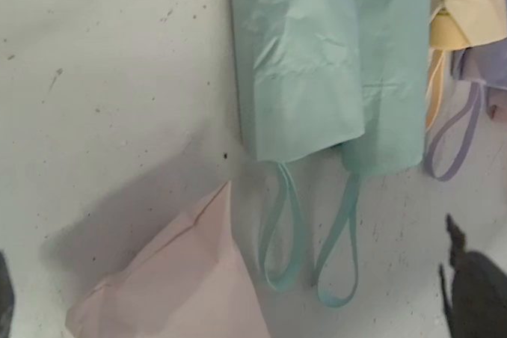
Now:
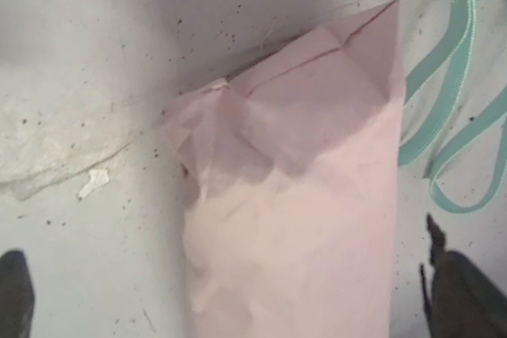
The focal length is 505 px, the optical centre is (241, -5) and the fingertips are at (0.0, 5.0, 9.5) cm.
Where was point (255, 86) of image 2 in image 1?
[125, 277]
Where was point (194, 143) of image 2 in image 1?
[85, 333]
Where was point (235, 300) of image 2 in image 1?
out of view
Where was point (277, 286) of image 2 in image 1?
out of view
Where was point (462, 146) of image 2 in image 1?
[329, 253]
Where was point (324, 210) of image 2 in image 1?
out of view
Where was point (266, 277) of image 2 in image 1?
out of view
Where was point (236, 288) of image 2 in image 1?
out of view
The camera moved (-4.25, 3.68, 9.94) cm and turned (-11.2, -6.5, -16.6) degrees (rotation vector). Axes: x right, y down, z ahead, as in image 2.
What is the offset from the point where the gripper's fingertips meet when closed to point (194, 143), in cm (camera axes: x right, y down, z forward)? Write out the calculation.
In image 1: (85, 333)
Lens distortion: small, but non-square pixels can throw off triangulation
Depth ≈ 11.5 cm
Right of the camera ≈ -1.1 cm
Down from the camera ≈ 3.1 cm
Offset = (right, down, depth) − fingertips = (-1.1, 3.1, 11.5) − (0.0, 5.0, 9.5) = (-1.1, -1.9, 2.0) cm
Would closing now pinch that exact spot? no
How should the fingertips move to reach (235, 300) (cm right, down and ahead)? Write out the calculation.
In image 1: out of view, so can't triangulate
Depth ≈ 13.4 cm
Right of the camera ≈ -0.1 cm
Down from the camera ≈ 7.6 cm
Offset = (right, down, depth) − fingertips = (-0.1, 7.6, 13.4) − (0.0, 5.0, 9.5) = (-0.1, 2.6, 3.9) cm
Would closing now pinch that exact spot? no
